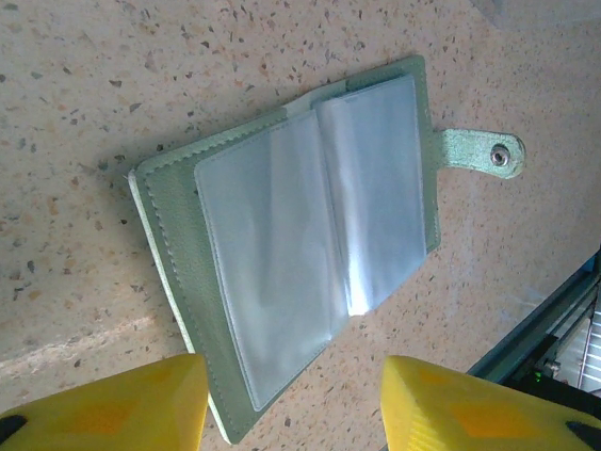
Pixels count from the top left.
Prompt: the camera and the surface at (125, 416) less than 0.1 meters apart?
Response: Yes

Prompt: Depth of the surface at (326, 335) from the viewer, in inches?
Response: 6.9 inches

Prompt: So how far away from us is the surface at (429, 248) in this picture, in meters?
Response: 0.229 meters

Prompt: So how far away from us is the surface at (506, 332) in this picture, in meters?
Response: 0.378 meters

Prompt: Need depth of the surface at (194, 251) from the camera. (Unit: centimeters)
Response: 12.3 centimeters

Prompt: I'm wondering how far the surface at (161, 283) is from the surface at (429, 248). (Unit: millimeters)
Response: 152 millimeters

